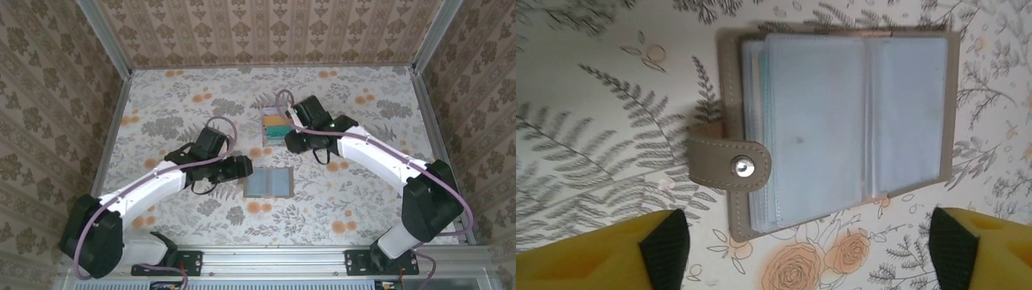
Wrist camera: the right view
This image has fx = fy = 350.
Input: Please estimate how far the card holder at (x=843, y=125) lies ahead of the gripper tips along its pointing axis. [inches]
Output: About 3.7 in
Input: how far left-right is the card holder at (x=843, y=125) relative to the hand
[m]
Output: Right by 0.021 m
